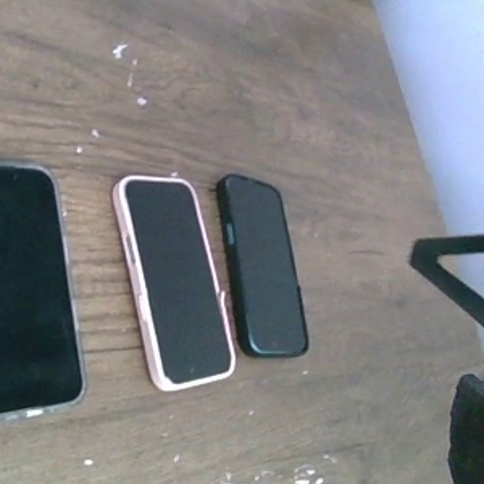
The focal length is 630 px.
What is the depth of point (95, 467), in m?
0.38
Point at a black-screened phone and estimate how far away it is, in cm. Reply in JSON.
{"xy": [12, 286], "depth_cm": 37.2}
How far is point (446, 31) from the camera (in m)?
0.88
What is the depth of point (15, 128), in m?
0.42
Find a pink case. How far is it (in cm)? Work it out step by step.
Position in the image: (175, 281)
Endpoints: (152, 176), (197, 385)
Apparent size = sqrt((197 - 152)^2 + (385 - 176)^2) = 214 px
Physical size ≈ 15.3 cm
Depth = focal length * physical size / apparent size = 630 * 15.3 / 214 = 45.0 cm
